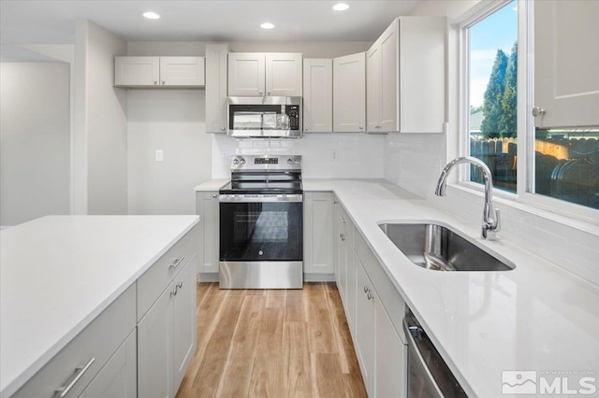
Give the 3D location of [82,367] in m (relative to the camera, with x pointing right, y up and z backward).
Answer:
(-0.52, -0.41, -1.05)

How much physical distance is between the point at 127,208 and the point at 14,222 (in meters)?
2.15

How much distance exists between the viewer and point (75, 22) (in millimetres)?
3967

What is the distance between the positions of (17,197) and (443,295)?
615 cm

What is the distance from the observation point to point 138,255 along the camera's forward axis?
1.58 meters

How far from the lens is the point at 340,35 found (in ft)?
14.2

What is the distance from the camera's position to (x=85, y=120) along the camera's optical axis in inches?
154

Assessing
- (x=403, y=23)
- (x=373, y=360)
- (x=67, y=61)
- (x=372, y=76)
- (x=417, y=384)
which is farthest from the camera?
(x=67, y=61)

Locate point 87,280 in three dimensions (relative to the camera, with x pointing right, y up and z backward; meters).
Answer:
(-0.63, -0.24, -1.29)

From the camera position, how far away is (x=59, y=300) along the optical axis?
3.70 feet

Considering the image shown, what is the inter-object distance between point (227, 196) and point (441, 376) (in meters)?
3.03

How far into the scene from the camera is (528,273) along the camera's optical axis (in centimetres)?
143

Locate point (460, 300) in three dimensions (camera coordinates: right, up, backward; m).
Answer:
(0.43, -0.27, -1.15)

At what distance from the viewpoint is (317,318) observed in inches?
129

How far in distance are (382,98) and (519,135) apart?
1.48 meters

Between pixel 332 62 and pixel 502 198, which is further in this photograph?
pixel 332 62

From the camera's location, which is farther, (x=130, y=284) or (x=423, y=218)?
(x=423, y=218)

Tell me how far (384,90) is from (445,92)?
0.56 metres

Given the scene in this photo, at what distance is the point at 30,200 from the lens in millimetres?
5758

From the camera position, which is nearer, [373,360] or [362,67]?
[373,360]

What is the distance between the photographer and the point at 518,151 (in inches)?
79.0

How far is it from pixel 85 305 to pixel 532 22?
2.01 meters

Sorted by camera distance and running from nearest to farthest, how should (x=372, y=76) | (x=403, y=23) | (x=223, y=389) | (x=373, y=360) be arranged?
(x=373, y=360), (x=223, y=389), (x=403, y=23), (x=372, y=76)
